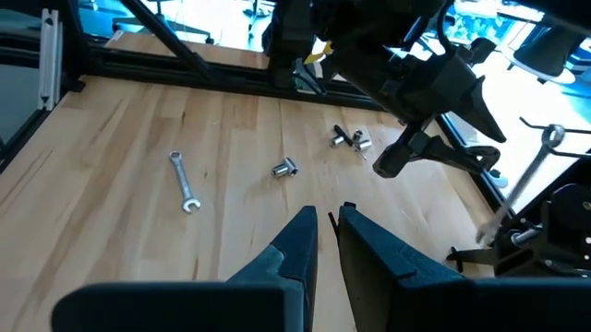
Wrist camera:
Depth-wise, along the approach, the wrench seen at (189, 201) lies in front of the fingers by 25.6 cm.
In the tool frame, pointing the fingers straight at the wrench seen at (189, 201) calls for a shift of 15.8 cm left and 12.5 cm down.
